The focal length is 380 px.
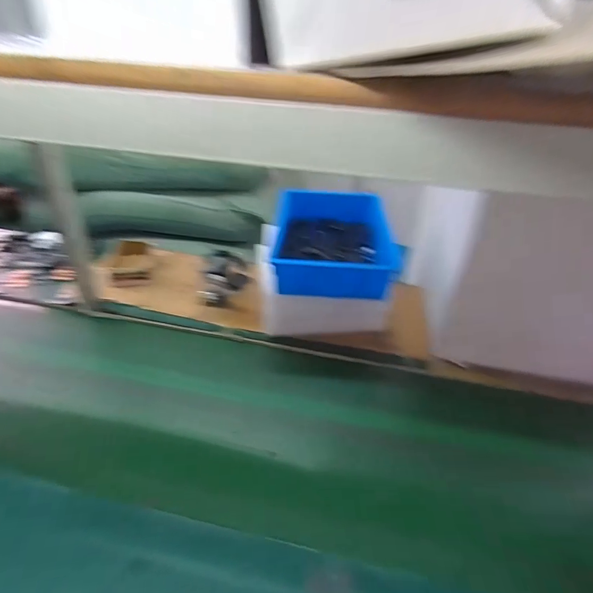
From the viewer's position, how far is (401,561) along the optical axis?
651 mm

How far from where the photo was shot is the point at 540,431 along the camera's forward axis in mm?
753

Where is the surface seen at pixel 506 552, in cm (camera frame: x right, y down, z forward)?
(44.2, 54.0, 80.3)

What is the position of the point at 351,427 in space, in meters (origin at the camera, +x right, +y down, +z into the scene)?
(0.133, 0.317, 0.922)

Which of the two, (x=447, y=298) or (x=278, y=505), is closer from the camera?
(x=278, y=505)

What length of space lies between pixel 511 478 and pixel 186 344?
75.5 cm

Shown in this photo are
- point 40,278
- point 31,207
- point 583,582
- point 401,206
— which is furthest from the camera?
point 31,207

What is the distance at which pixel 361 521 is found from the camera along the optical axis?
2.288 feet

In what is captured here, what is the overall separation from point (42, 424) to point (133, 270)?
0.516 m

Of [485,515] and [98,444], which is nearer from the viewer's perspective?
[98,444]

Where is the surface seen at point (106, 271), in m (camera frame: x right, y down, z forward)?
(-0.528, -0.069, 1.055)

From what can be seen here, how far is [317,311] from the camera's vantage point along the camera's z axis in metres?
1.061

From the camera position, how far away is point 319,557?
1.706 feet

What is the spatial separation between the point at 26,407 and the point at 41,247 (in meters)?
0.793

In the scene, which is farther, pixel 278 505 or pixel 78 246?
pixel 78 246

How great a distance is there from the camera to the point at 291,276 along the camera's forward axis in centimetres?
82.7

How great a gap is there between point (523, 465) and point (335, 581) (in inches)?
20.04

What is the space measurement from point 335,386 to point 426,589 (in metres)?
0.486

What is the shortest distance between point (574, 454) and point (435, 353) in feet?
1.175

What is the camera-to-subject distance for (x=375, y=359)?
0.927 metres

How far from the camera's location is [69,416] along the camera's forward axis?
687 millimetres

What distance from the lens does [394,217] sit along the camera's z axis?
140.1 cm

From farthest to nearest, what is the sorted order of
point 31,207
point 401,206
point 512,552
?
point 31,207 > point 401,206 > point 512,552
